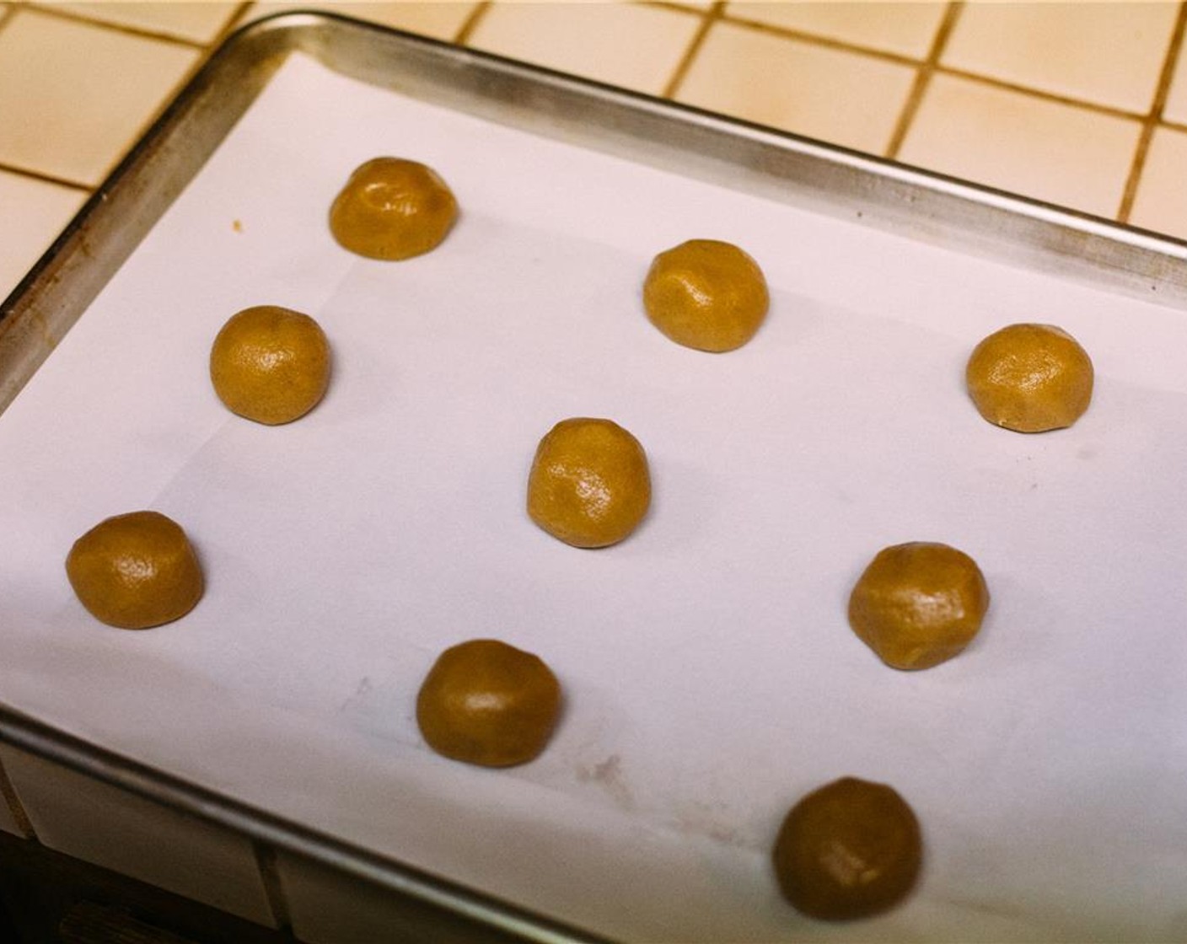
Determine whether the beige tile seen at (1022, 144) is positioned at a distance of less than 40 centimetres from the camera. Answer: no
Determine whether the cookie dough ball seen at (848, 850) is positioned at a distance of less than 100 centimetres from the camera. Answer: yes
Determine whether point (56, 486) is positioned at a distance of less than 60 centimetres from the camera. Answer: no
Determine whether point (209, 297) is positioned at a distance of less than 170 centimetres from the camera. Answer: yes
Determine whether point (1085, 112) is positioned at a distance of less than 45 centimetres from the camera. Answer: no
